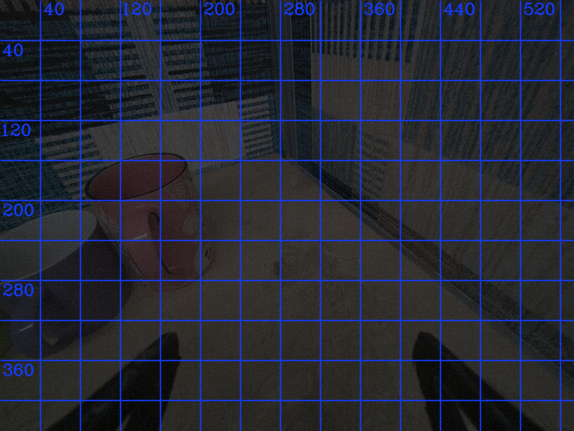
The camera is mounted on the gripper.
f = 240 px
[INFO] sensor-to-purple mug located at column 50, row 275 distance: 7.7 inches
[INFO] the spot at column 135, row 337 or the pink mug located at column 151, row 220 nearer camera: the pink mug located at column 151, row 220
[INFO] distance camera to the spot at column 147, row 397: 3.2 inches
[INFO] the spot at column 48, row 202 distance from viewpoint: 17.0 inches
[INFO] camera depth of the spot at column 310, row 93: 18.1 inches
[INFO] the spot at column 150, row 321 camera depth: 9.9 inches
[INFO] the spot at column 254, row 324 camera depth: 9.4 inches
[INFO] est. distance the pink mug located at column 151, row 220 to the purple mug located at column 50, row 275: 3.2 inches
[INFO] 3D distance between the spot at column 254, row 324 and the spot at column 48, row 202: 17.3 inches
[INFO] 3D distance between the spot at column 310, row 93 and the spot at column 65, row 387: 19.2 inches
